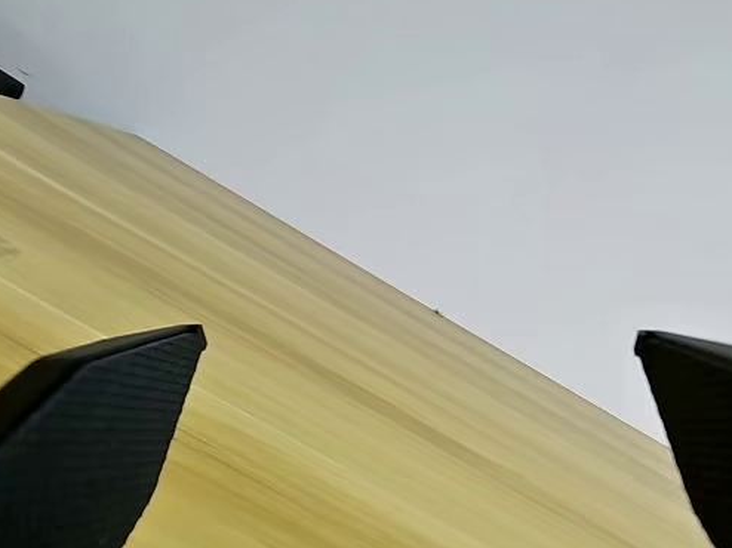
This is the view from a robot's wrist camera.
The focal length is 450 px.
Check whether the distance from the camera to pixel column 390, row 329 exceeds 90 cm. no
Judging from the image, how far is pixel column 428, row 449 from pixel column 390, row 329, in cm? about 23.9 cm
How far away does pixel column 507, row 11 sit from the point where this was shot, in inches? about 25.3 in
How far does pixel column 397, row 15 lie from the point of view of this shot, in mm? about 677 mm
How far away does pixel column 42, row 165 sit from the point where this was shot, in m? about 0.472 m
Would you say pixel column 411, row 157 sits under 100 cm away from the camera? yes
